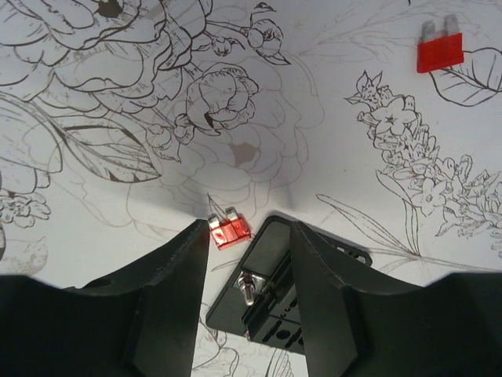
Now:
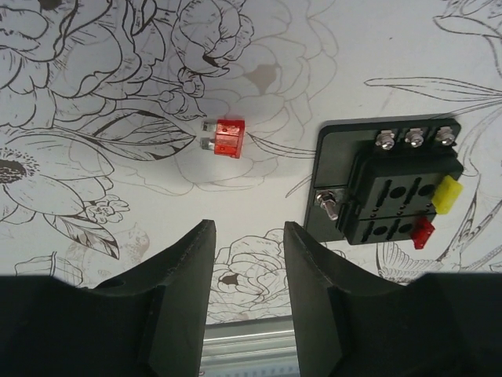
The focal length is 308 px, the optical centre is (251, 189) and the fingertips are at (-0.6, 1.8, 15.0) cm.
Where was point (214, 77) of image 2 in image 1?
[205, 133]
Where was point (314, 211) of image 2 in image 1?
[228, 294]
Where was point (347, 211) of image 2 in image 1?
[259, 304]
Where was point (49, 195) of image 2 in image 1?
out of view
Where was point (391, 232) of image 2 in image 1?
[291, 341]
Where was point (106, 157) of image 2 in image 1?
[62, 155]
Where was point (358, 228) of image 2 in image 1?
[264, 324]
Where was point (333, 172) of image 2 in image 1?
[263, 260]
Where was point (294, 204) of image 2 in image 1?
[215, 281]
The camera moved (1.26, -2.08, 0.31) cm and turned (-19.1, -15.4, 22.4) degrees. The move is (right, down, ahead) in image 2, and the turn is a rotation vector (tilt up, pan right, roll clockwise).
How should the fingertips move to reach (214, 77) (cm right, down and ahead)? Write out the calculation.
Match in image 1: (205, 133)
Lens distortion: small
Without the rotation = (205, 133) rotated by (19.1, 15.4, -22.4) degrees = (245, 28)
Parallax in y = 28 - 77 = -49 px
Pixels from centre = 28 - 189 = -161 px
Depth = (focal length * move down - pixels from centre * move ahead) / parallax = (308 * (-2.08) - (-161) * 0.31) / (-49) = (-640.64 - (-49.91)) / (-49) = -590.73 / (-49) = 12.1 cm
Right of the camera = (x - centre x) * depth / focal length = (214 - 251) * 12.1 / 308 = -1.5 cm
Down from the camera = (y - centre y) * depth / focal length = (77 - 189) * 12.1 / 308 = -4.4 cm
Offset = (right, down, depth) - fingertips = (-1.5, -4.4, 12.1) - (-0.6, 1.8, 15.0) = (-0.9, -6.2, -2.9) cm
Between the fingers? no
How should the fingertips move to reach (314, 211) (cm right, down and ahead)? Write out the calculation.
Match in image 1: (228, 294)
Lens distortion: small
Without the rotation = (228, 294) rotated by (19.1, 15.4, -22.4) degrees = (331, 176)
Parallax in y = 176 - 211 = -35 px
Pixels from centre = 176 - 189 = -13 px
Depth = (focal length * move down - pixels from centre * move ahead) / parallax = (308 * (-2.08) - (-13) * 0.31) / (-35) = (-640.64 - (-4.03)) / (-35) = -636.61 / (-35) = 18.2 cm
Right of the camera = (x - centre x) * depth / focal length = (314 - 251) * 18.2 / 308 = 3.7 cm
Down from the camera = (y - centre y) * depth / focal length = (211 - 189) * 18.2 / 308 = 1.3 cm
Offset = (right, down, depth) - fingertips = (3.7, 1.3, 18.2) - (-0.6, 1.8, 15.0) = (4.3, -0.5, 3.2) cm
Between the fingers? no
